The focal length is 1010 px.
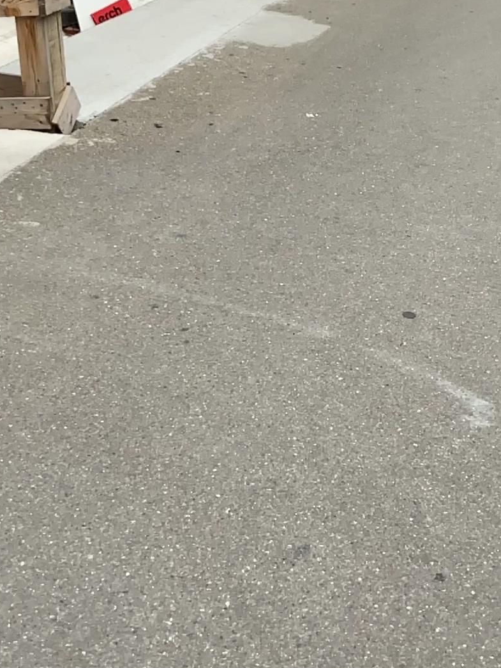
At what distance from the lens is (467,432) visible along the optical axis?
237 centimetres

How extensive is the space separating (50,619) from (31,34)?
2763 mm

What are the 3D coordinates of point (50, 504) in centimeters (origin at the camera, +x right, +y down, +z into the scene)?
(-41, 34, 209)

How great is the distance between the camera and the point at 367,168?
3815 mm

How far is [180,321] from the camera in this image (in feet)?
9.04

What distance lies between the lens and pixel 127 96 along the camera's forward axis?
4427 mm

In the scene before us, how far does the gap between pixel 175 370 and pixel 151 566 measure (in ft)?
2.28

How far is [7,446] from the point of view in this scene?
225 centimetres

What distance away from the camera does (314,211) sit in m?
3.44

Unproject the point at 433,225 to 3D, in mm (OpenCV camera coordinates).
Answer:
(615, -362, 3380)

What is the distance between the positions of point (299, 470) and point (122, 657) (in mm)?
620

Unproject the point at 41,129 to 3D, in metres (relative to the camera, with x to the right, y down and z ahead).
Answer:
(-0.85, -0.83, 4.07)

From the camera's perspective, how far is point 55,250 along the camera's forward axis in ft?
10.2

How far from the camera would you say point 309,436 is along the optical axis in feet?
7.64

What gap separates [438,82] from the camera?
4779mm
